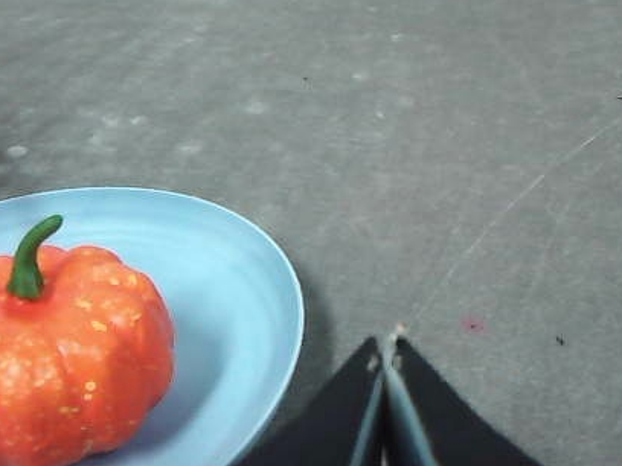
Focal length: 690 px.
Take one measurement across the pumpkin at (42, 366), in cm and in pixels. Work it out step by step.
True span: about 7.7 cm
Edges: (0, 256), (79, 461)
Span in the image = sqrt((79 - 0)^2 + (461 - 256)^2) = 220 px
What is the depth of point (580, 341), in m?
0.294
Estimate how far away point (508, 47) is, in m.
0.558
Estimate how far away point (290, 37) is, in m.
0.574
